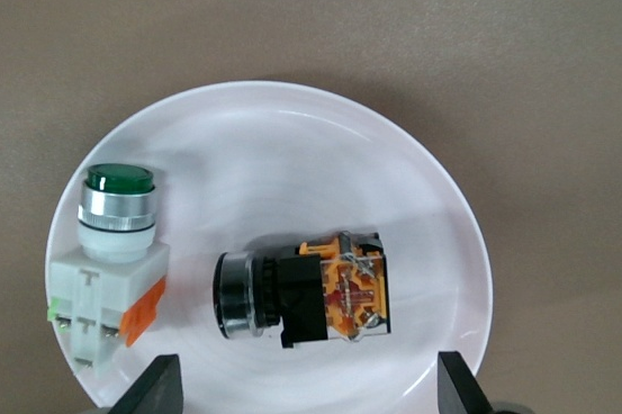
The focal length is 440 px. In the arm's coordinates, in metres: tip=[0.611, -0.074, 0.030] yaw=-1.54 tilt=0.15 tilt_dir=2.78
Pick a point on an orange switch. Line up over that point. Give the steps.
Orange switch: pixel (304, 299)
Spot straight below the gripper: (311, 349)
Offset right in the image ≈ -0.002 m
Offset up in the image ≈ 0.020 m
Image right, in the arm's axes = (cos(yaw), sin(yaw)) = (cos(-1.54), sin(-1.54)) = (0.031, -1.000)
Image up, in the arm's axes = (-sin(yaw), cos(yaw)) = (1.000, 0.031)
Move = offset right * image right + offset up * image up = -0.002 * (0.031, -1.000) + 0.020 * (1.000, 0.031) = (0.020, 0.003) m
Goal = tip + move = (0.611, -0.074) + (0.020, 0.003) = (0.631, -0.071) m
Length of the move = sqrt(0.020^2 + 0.003^2) = 0.02022 m
Already lined up (within 0.02 m)? 0.02022 >= 0.02, so no
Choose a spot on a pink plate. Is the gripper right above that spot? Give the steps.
Pink plate: pixel (425, 200)
Spot straight below the gripper: (311, 349)
Offset right in the image ≈ 0.046 m
Offset up in the image ≈ 0.054 m
Image right, in the arm's axes = (cos(yaw), sin(yaw)) = (cos(-1.54), sin(-1.54)) = (0.031, -1.000)
Image up, in the arm's axes = (-sin(yaw), cos(yaw)) = (1.000, 0.031)
Move = offset right * image right + offset up * image up = 0.046 * (0.031, -1.000) + 0.054 * (1.000, 0.031) = (0.055, -0.044) m
Goal = tip + move = (0.611, -0.074) + (0.055, -0.044) = (0.666, -0.118) m
Length of the move = sqrt(0.055^2 + (-0.044)^2) = 0.070 m
Lined up (within 0.02 m)? 0.070 >= 0.02, so no
